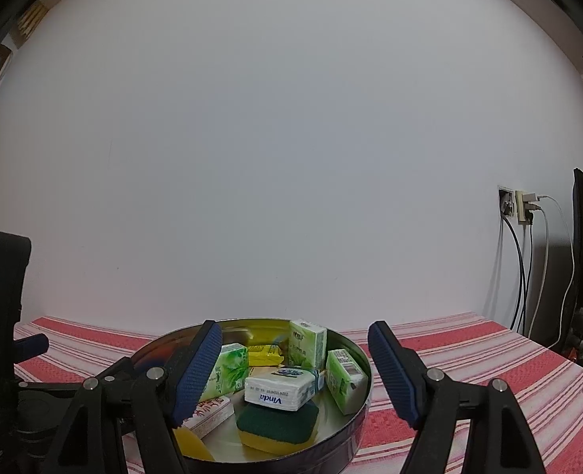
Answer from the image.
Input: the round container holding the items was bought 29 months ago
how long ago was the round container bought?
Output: it was bought 29 months ago.
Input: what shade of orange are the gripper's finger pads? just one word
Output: blue
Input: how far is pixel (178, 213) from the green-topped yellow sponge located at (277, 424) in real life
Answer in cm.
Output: 40.8 centimetres
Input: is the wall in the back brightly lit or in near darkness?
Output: fairly bright, soft light
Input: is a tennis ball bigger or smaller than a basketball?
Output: a tennis ball is much smaller than a basketball.
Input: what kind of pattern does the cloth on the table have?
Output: it has stripes in red and white.
